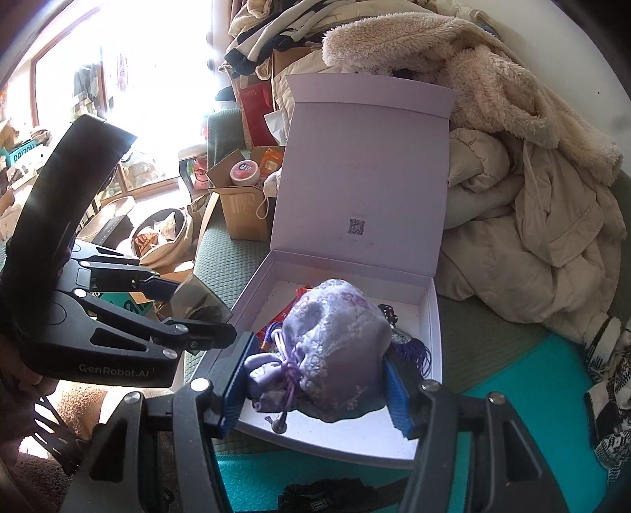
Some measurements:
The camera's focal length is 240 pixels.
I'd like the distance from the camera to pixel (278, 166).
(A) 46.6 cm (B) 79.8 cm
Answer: (A) 46.6 cm
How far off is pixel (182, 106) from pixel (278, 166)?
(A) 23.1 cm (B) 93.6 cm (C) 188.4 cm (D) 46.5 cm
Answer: (C) 188.4 cm
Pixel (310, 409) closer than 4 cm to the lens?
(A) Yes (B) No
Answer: (B) No
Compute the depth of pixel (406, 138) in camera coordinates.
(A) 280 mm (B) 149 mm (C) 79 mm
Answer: (A) 280 mm
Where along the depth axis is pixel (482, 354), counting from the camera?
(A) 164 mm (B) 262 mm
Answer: (B) 262 mm
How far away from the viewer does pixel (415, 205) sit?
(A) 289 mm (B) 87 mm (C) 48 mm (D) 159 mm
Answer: (A) 289 mm
